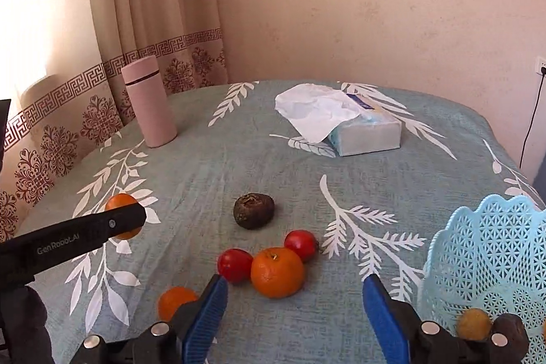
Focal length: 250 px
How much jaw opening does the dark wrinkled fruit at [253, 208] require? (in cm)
~3.9 centimeters.
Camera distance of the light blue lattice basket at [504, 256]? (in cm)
~16.6 centimeters.
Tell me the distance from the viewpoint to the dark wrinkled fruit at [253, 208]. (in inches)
~9.2 inches.
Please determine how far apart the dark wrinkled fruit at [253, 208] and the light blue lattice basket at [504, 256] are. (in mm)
~241 millimeters.
